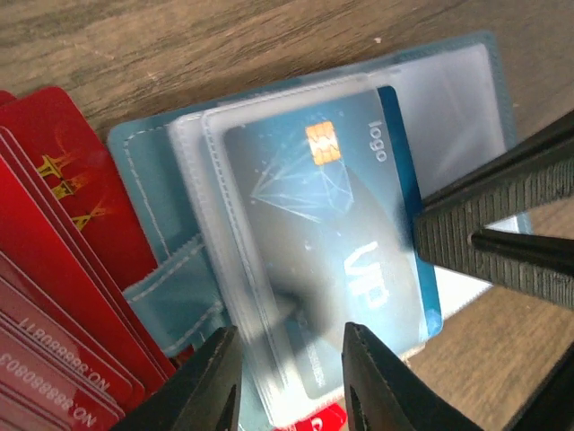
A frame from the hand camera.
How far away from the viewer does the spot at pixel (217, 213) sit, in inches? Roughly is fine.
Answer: ~4 inches.
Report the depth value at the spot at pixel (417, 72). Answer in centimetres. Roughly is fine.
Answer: ~12 centimetres.
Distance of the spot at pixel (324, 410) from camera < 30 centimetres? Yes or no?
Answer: Yes.
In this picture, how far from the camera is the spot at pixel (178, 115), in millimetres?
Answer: ~94 millimetres.
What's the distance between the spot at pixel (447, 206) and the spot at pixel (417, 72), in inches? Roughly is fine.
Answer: ~2 inches.
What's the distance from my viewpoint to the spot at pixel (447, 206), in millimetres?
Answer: ~101 millimetres.
